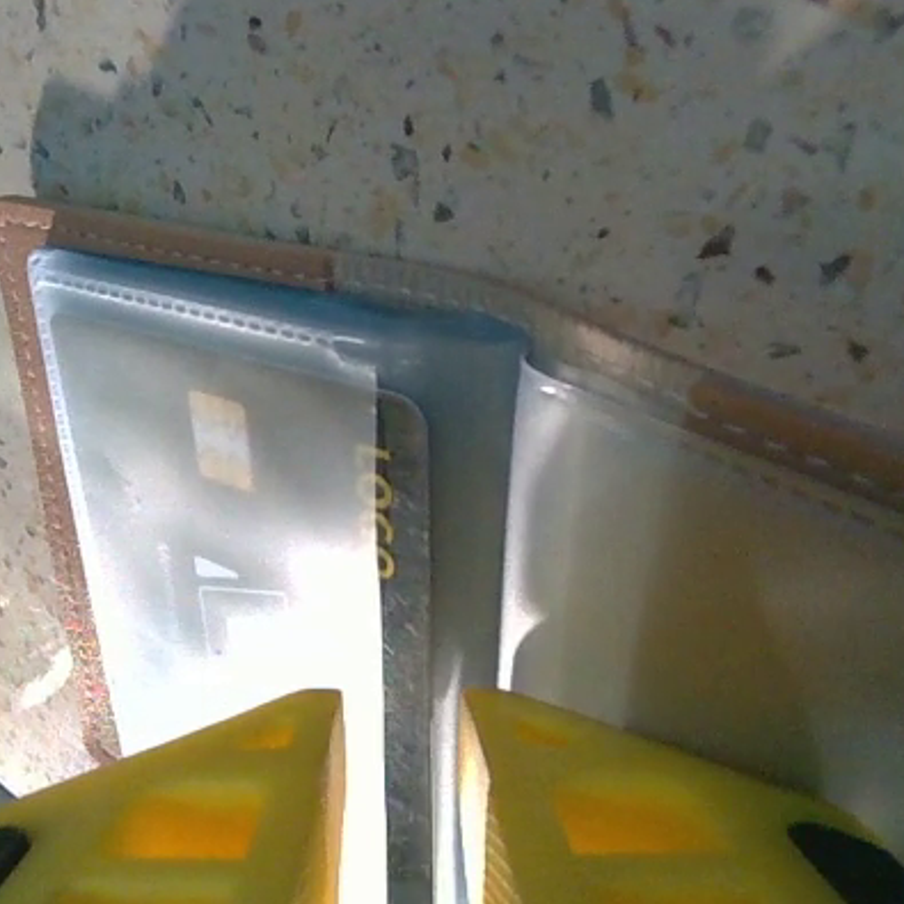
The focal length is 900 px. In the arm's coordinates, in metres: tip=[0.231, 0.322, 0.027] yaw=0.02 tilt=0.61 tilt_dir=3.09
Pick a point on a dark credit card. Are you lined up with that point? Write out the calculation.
Dark credit card: at (406, 509)
Going straight down, the gripper lands at: (422, 710)
Gap right in the image ≈ -0.002 m
Gap up in the image ≈ 0.024 m
Image right, in the arm's axes = (cos(yaw), sin(yaw)) = (cos(0.02), sin(0.02)) = (1.000, 0.020)
Image up, in the arm's axes = (-sin(yaw), cos(yaw)) = (-0.020, 1.000)
Move = gap right × image right + gap up × image up = -0.002 × (1.000, 0.020) + 0.024 × (-0.020, 1.000) = (-0.002, 0.024) m
Target = tip + move = (0.231, 0.322) + (-0.002, 0.024) = (0.229, 0.346) m
Distance to move = √((-0.002)² + 0.024²) = 0.024 m
Lined up (within 0.02 m)? 0.024 ≥ 0.02, so no
